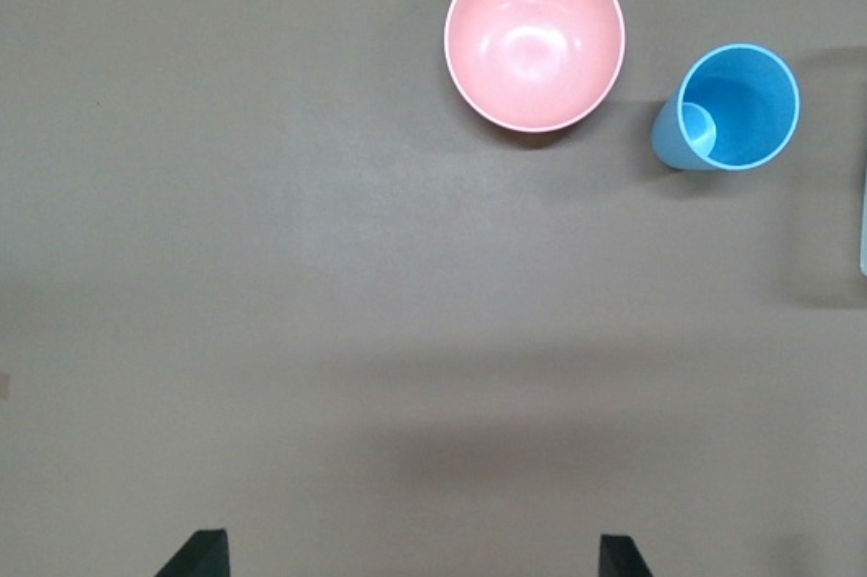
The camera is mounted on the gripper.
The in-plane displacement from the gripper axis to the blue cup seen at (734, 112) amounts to 226 mm to the right and 182 mm up.
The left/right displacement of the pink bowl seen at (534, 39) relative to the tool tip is 73 mm to the right.
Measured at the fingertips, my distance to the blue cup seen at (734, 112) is 450 mm.
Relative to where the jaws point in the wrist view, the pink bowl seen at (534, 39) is 244 mm up.
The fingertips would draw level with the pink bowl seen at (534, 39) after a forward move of 371 mm.
